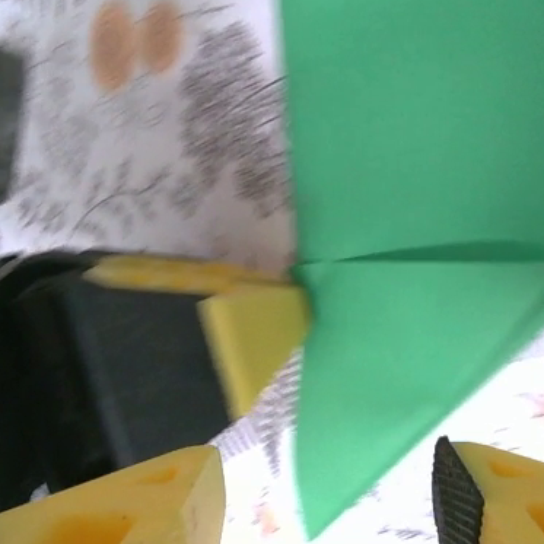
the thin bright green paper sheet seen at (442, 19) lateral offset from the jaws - Right 2.9 cm.
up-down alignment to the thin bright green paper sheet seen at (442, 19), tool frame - Up 6.4 cm.
